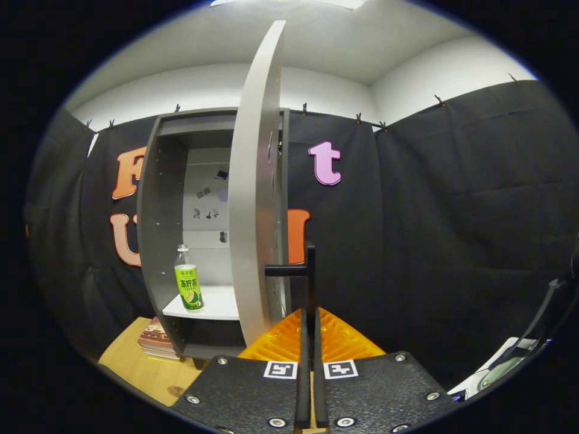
Q1. how much farther is point [350, 284] compared to the bottle at [188, 286]
[A] 136 centimetres [B] 87 centimetres [C] 55 centimetres
A1. [C]

Q2. How far into the scene is point [429, 266], counting from the camera?
[A] 38 centimetres [B] 23 centimetres [C] 63 centimetres [D] 106 centimetres
A2. [C]

Q3. Pick the nearer of point [452, 127] and the black door handle at [307, 268].
[A] point [452, 127] [B] the black door handle at [307, 268]
A3. [B]

Q4. Depth check: which is nearer the camera, point [411, 326] or point [174, 157]?
[A] point [174, 157] [B] point [411, 326]
A4. [A]

Q5. What distance is point [380, 287] from the camera at?
[A] 89 centimetres [B] 177 centimetres [C] 125 centimetres
A5. [A]

Q6. Give me the depth of point [301, 235].
[A] 26 centimetres [B] 46 centimetres [C] 15 centimetres [D] 82 centimetres
A6. [D]

Q7. Between the bottle at [188, 286] and point [452, 127], what's the distance?
[A] 108 centimetres [B] 157 centimetres [C] 51 centimetres [D] 74 centimetres
A7. [A]

